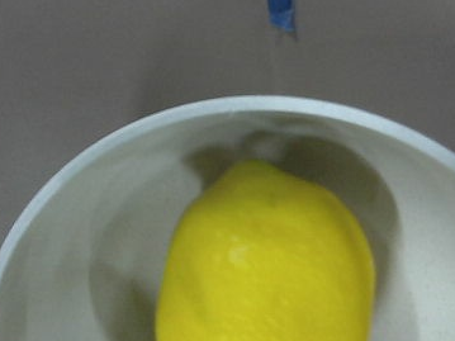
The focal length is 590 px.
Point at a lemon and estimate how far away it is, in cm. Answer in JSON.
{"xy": [264, 309], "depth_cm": 15.1}
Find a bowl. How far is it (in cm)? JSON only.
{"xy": [74, 214], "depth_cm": 16.3}
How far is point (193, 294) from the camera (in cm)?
15.8
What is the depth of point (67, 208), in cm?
15.7
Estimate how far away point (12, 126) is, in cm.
21.8
